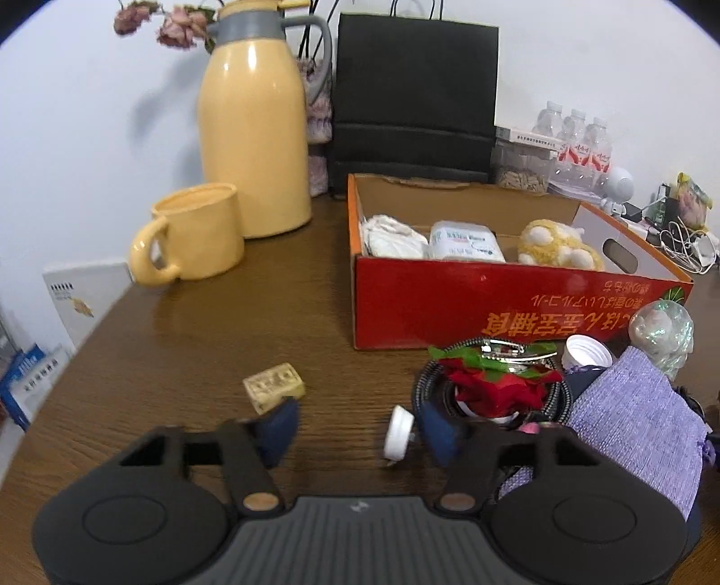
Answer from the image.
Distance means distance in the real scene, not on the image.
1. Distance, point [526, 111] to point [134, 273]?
27.7 inches.
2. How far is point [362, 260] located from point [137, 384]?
7.0 inches.
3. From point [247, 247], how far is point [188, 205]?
3.5 inches.
